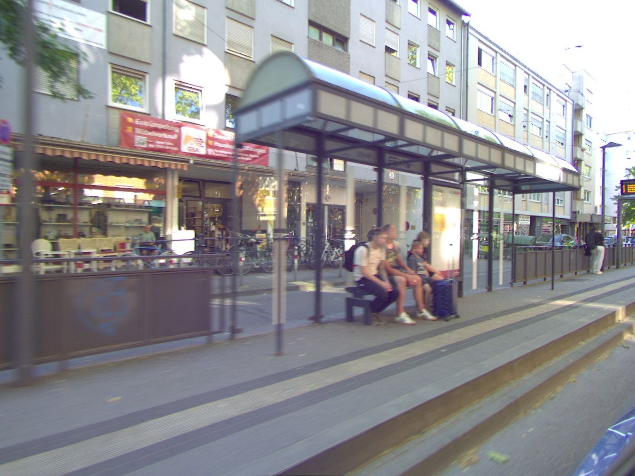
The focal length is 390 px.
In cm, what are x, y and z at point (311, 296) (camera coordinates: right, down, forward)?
(-14, 123, 853)

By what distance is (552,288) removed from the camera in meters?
8.99

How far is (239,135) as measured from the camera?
435cm

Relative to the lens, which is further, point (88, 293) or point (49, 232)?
point (49, 232)

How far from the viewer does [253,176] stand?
15.7 m

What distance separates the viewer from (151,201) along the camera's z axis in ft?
44.0

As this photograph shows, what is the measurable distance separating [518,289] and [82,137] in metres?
11.3

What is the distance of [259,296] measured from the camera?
872 centimetres

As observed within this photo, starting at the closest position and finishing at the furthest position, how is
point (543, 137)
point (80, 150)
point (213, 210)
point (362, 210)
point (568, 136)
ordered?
point (80, 150) < point (213, 210) < point (362, 210) < point (543, 137) < point (568, 136)

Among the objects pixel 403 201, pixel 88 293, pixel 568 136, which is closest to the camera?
pixel 88 293

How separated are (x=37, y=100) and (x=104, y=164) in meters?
11.2

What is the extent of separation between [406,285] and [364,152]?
1993 mm

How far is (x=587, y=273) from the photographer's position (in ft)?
41.9

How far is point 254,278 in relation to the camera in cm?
1096

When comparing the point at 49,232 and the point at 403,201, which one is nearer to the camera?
the point at 403,201

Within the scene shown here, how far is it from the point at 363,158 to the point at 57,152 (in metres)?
8.23

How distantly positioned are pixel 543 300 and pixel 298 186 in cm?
1158

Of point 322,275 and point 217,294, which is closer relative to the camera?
point 322,275

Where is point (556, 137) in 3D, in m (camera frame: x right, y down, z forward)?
(22.05, -8.93, 37.11)

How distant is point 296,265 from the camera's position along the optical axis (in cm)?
1341

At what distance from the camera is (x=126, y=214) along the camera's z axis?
12867 millimetres

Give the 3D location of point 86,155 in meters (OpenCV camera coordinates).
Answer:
(-6.09, -2.09, 10.13)

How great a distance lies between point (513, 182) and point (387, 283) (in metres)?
4.96
